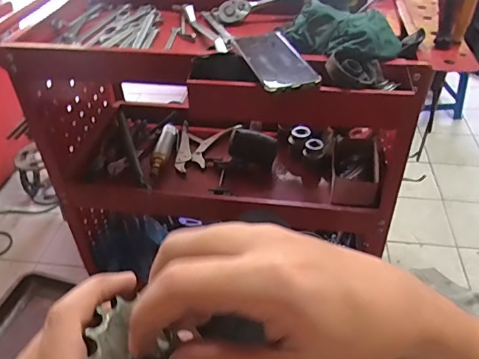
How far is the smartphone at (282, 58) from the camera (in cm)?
61.4
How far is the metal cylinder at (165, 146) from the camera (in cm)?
102.3
